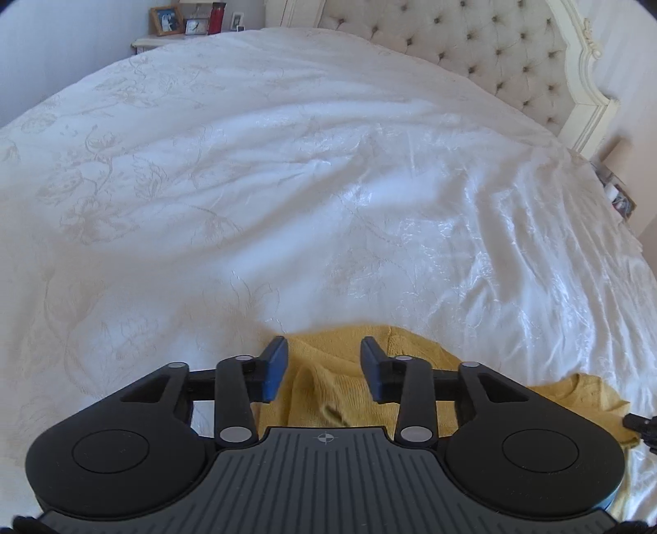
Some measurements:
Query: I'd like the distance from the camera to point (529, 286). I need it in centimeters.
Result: about 30.9 cm
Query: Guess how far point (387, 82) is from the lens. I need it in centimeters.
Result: about 65.4 cm
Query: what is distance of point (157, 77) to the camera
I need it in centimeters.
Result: about 37.9 cm
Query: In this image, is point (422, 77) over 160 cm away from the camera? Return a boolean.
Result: false
